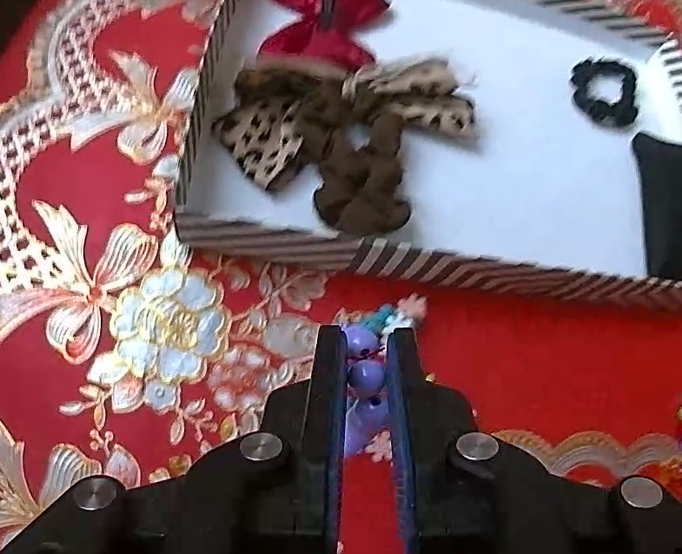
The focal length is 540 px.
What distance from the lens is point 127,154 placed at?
0.249 metres

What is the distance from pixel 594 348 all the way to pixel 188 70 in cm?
26.8

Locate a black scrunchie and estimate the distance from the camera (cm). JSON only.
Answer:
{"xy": [606, 91], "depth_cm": 33.6}

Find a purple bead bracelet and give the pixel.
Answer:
[366, 372]

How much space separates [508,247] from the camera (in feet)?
0.883

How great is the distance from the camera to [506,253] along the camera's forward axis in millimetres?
267

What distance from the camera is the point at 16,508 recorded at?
180mm

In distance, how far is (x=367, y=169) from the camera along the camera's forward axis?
24.3 centimetres

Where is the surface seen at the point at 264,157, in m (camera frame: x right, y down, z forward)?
(-0.038, -0.058, 0.255)

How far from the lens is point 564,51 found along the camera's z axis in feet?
1.122

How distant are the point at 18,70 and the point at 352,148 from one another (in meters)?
0.202

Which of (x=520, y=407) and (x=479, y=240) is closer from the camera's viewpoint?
(x=520, y=407)

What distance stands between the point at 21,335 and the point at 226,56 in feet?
0.575

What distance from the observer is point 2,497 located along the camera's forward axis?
180mm

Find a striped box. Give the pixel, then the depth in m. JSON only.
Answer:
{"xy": [457, 263], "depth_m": 0.225}

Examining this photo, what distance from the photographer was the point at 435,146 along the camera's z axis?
28.4 cm

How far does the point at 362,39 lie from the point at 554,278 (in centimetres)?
18.3

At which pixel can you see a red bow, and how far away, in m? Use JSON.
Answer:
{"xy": [322, 11], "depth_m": 0.282}

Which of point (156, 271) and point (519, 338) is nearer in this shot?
point (156, 271)

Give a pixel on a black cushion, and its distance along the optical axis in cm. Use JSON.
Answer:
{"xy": [678, 207], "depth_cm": 26.9}

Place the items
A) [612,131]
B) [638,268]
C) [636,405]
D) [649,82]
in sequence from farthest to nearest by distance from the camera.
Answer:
1. [649,82]
2. [612,131]
3. [638,268]
4. [636,405]

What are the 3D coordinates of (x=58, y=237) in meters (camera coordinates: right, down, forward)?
(-0.133, -0.016, 0.227)
